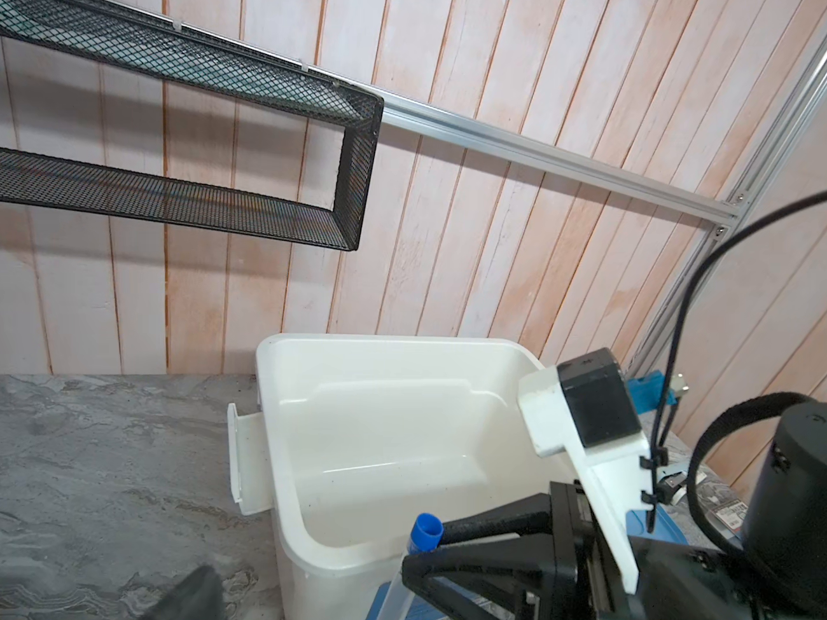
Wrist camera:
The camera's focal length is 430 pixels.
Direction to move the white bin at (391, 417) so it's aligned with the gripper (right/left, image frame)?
right
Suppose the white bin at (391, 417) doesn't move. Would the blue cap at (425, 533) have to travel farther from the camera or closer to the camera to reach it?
farther
